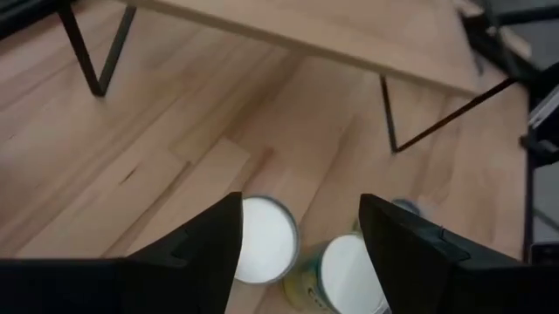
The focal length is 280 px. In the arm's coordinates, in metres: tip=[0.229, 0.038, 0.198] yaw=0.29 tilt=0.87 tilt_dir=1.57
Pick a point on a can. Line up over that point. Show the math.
Can: at (330, 283)
Spot straight below the gripper: (226, 268)
Error right in the image ≈ 0.066 m
Error up in the image ≈ -0.019 m
Image right, in the arm's axes = (cos(yaw), sin(yaw)) = (cos(0.29), sin(0.29)) = (0.958, 0.286)
Image up, in the arm's axes = (-sin(yaw), cos(yaw)) = (-0.286, 0.958)
Move = error right × image right + error up × image up = 0.066 × (0.958, 0.286) + (-0.019) × (-0.286, 0.958) = (0.069, 0.001) m
Goal = tip + move = (0.229, 0.038) + (0.069, 0.001) = (0.298, 0.039) m
Distance to move = √(0.069² + 0.001²) = 0.069 m
Lined up to begin with (within 0.02 m)? 0.069 ≥ 0.02, so no
